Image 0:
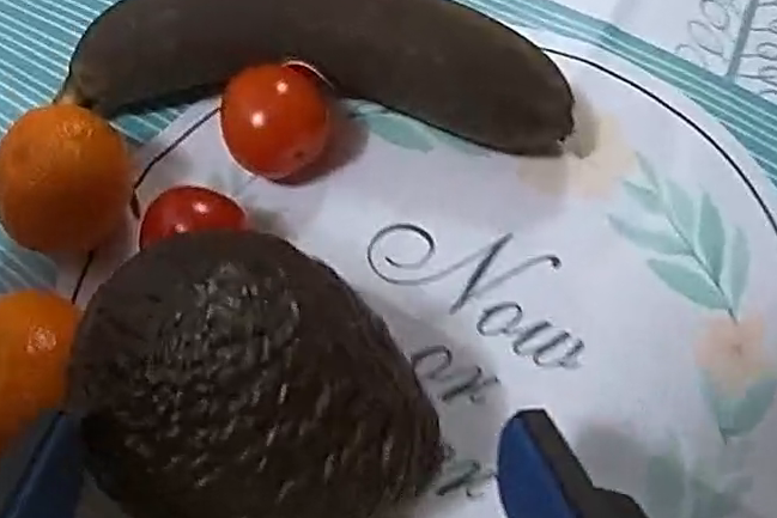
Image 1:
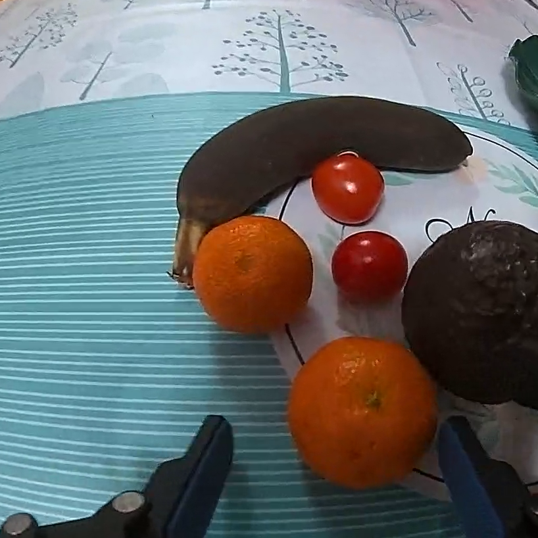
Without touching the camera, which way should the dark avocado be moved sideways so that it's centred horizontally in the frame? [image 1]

left

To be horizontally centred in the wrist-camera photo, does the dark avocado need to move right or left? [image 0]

right

